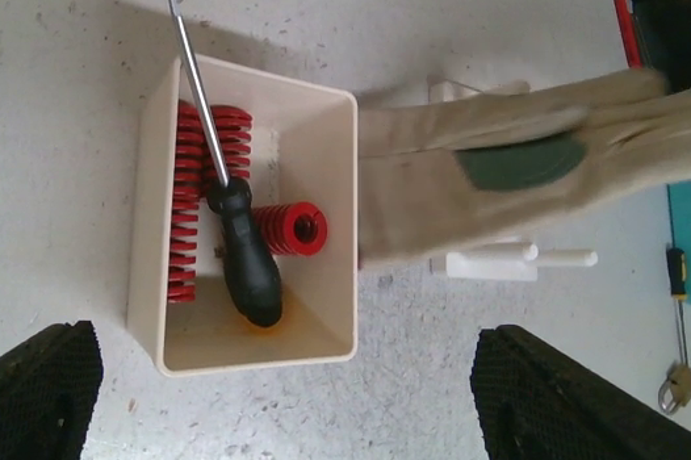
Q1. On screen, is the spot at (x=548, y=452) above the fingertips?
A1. No.

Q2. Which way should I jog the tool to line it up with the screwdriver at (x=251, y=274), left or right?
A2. From what I can see, left.

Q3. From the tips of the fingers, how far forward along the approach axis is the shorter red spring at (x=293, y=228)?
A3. 7.1 in.

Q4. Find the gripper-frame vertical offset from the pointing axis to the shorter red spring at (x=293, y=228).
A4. The gripper should go 3.3 in down.

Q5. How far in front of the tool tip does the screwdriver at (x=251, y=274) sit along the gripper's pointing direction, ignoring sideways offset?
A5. 6.1 in forward.

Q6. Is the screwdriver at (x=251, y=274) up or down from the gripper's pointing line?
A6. Go down.

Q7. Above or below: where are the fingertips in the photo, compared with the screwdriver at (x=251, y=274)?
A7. In the photo, the fingertips are below the screwdriver at (x=251, y=274).

